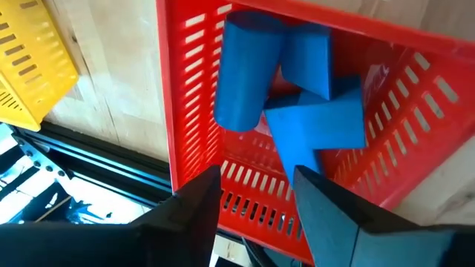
Q: How far apart are the fingertips and the red basket at (194, 89)?
A: The fingertips are 5.7 cm from the red basket at (194, 89).
